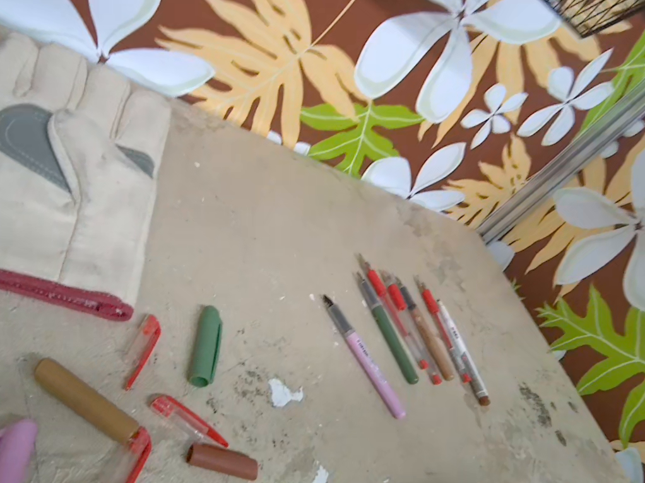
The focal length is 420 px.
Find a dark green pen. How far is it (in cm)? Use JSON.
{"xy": [368, 292], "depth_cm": 44.7}
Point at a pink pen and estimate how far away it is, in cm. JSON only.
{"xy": [335, 313], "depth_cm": 39.3}
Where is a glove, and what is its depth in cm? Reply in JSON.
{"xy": [19, 208], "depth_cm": 26.3}
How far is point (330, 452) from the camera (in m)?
0.305
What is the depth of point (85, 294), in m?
0.252
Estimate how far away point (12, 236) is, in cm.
25.0
